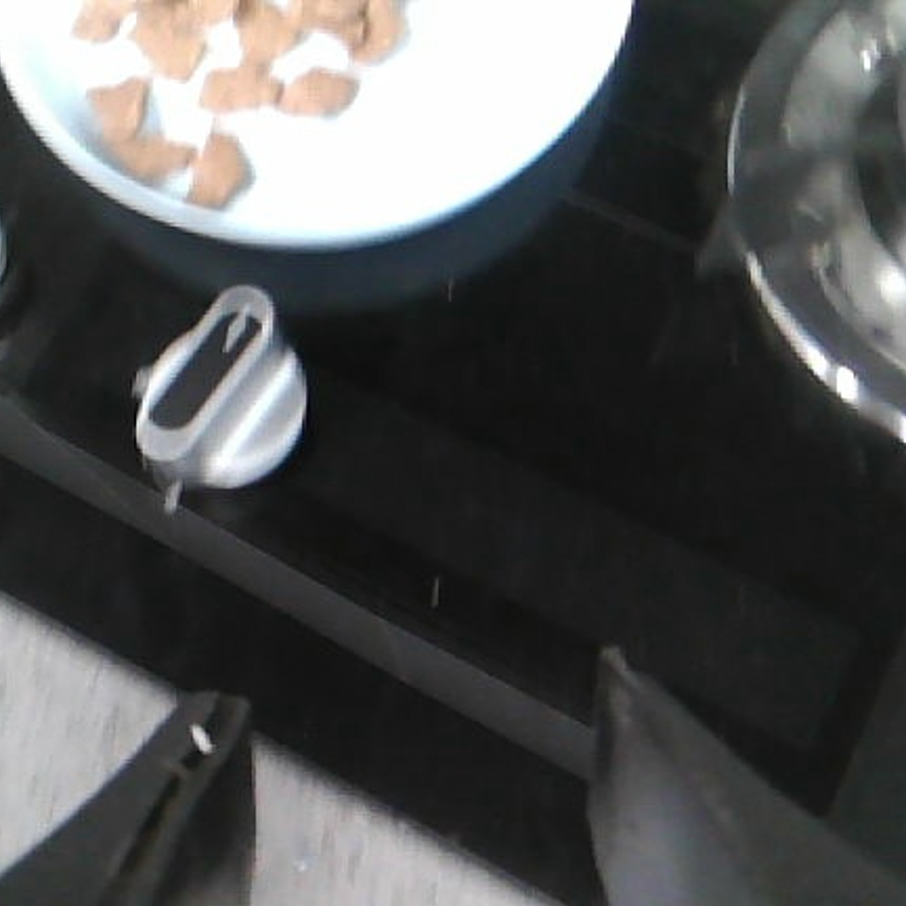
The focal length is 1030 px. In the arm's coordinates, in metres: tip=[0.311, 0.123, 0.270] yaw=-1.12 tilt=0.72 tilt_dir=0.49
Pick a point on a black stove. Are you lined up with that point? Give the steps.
Black stove: at (569, 451)
Where the gripper would land, going straight down: (446, 817)
Gap right in the image ≈ 0.035 m
Gap up in the image ≈ 0.092 m
Image right, in the arm's axes = (cos(yaw), sin(yaw)) = (cos(-1.12), sin(-1.12)) = (0.436, -0.900)
Image up, in the arm's axes = (-sin(yaw), cos(yaw)) = (0.900, 0.436)
Move = gap right × image right + gap up × image up = 0.035 × (0.436, -0.900) + 0.092 × (0.900, 0.436) = (0.098, 0.009) m
Target = tip + move = (0.311, 0.123) + (0.098, 0.009) = (0.409, 0.132) m
Length of the move = √(0.098² + 0.009²) = 0.098 m
Lined up (within 0.02 m)? 0.098 ≥ 0.02, so no
